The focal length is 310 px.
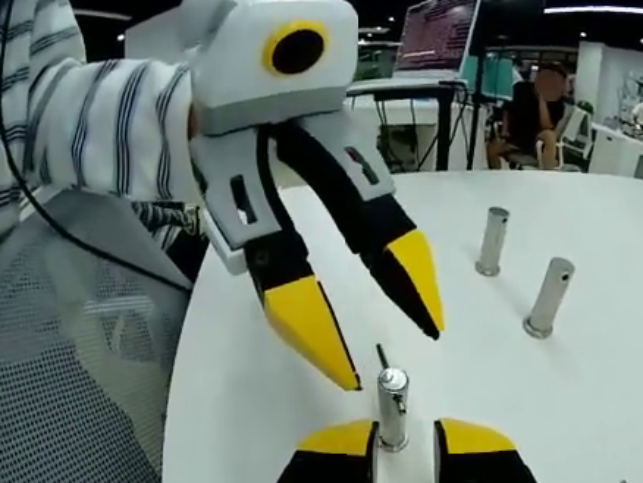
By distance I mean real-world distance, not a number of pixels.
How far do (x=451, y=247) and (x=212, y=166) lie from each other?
26.7 cm

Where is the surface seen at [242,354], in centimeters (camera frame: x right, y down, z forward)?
(-6.3, 8.3, 22.3)

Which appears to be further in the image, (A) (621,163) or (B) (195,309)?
(A) (621,163)

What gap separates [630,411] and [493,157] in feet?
7.50

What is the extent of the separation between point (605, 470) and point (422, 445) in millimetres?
121

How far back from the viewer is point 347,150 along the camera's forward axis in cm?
15.3

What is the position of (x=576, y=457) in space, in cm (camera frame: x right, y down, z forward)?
(14.2, 12.3, 10.1)

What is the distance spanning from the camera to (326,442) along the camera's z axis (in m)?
0.09

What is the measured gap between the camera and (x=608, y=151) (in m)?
2.06

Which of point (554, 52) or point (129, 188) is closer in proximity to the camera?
point (129, 188)

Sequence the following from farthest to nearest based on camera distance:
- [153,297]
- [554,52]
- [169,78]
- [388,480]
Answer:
[554,52]
[153,297]
[169,78]
[388,480]

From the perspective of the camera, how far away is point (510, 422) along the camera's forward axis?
0.14 m

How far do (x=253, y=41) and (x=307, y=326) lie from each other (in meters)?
0.11

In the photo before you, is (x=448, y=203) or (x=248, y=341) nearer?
(x=248, y=341)

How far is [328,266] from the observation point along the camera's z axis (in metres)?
0.31

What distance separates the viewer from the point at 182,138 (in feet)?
0.58

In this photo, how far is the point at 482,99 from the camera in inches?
60.41

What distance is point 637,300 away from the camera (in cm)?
19.2

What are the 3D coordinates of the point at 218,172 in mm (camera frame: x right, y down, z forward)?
(-46, -31, 131)

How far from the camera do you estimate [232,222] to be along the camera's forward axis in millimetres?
122

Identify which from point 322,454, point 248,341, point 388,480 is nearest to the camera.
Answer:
point 322,454

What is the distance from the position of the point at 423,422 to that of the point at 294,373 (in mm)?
93

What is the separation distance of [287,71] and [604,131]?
358.5cm
